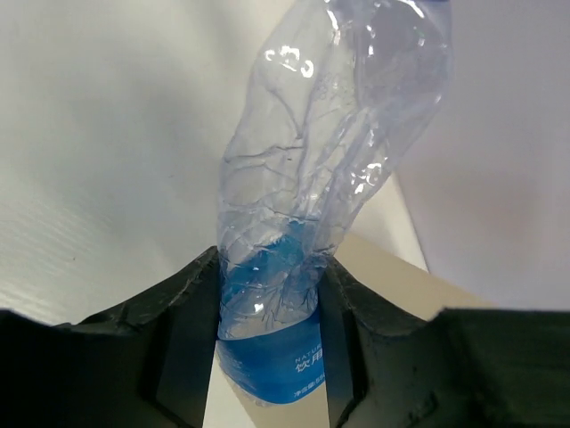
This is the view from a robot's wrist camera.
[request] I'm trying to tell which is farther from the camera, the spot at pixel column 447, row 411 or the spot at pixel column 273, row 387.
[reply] The spot at pixel column 273, row 387.
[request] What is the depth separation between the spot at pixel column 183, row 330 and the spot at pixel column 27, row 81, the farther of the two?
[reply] 67 millimeters.
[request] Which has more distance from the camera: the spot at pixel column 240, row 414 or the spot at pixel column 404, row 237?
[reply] The spot at pixel column 404, row 237.
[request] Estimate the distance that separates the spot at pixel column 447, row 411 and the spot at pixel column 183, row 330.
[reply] 67 millimeters.
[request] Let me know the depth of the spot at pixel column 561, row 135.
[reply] 212 millimeters.
